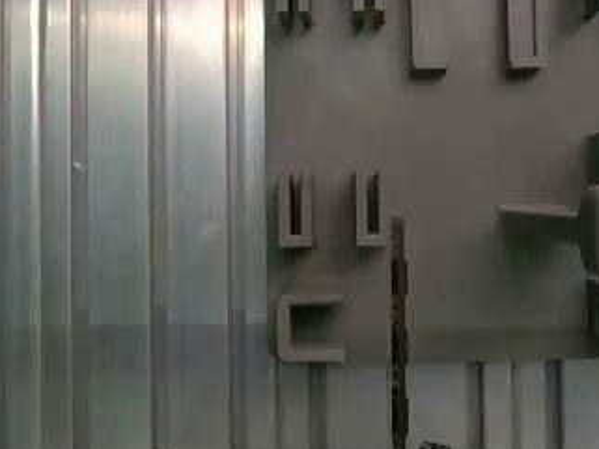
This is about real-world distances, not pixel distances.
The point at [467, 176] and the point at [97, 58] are 0.195 m apart.
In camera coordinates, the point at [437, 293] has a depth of 0.362 m.
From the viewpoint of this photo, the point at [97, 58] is 0.377 m away.
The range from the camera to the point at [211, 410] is 0.378 m.
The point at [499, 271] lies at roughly 0.360 m from the camera.
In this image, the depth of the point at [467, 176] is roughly 0.359 m.
